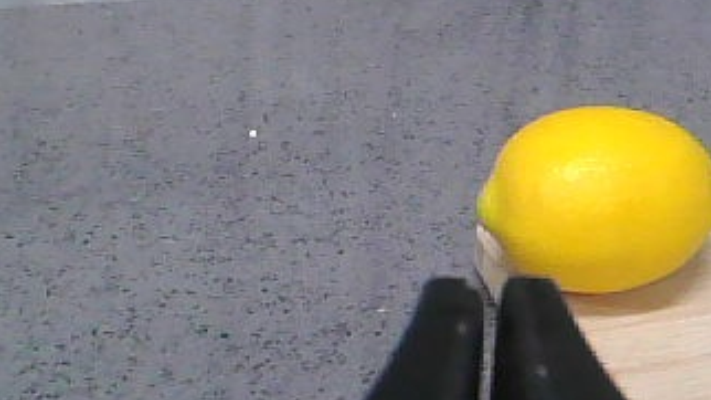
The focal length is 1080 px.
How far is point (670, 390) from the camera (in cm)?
34.1
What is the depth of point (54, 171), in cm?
49.1
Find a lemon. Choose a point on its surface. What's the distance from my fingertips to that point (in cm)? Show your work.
Where the fingertips would meet: pixel (487, 355), depth ~ 11.6 cm
Lemon: pixel (601, 200), depth ~ 35.8 cm
Forward = object depth - fingertip depth = 35.8 - 11.6 = 24.2 cm
Right of the fingertips ~ 3.7 cm
Down from the fingertips ~ 1.8 cm
Total distance = sqrt(forward**2 + right**2 + down**2) = sqrt(24.2**2 + 3.7**2 + 1.8**2) = 24.5 cm
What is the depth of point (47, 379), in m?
0.361
